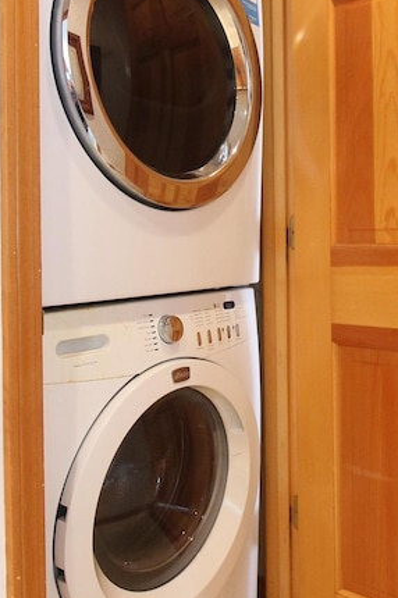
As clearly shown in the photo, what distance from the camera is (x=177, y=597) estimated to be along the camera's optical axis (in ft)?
4.41

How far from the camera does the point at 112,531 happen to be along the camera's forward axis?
1.29 metres

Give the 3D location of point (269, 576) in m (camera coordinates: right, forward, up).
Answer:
(0.19, 1.69, -0.71)

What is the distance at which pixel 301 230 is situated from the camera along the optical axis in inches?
58.2

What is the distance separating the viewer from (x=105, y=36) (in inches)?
44.5

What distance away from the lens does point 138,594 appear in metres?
1.29

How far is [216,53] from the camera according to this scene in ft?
4.44

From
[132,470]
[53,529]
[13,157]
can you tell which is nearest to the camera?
[13,157]

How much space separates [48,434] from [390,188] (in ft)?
2.77

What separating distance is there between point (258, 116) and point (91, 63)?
0.48 metres

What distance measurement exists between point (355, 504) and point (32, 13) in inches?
48.0

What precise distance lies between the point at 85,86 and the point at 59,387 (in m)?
0.51

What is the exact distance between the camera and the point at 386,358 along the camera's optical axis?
1.37 m

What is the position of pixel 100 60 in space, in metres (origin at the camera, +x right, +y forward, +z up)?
(-0.18, 1.13, 0.44)

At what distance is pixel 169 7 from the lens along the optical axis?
125cm

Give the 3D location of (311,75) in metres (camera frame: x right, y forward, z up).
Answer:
(0.27, 1.41, 0.54)

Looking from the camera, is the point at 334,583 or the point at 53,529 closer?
the point at 53,529

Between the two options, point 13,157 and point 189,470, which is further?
point 189,470

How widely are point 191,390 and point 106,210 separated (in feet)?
1.47

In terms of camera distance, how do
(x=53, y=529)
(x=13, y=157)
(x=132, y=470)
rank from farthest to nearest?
1. (x=132, y=470)
2. (x=53, y=529)
3. (x=13, y=157)

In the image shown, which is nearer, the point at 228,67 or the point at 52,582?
the point at 52,582

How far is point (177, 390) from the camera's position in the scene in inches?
50.9

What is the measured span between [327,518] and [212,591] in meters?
0.31
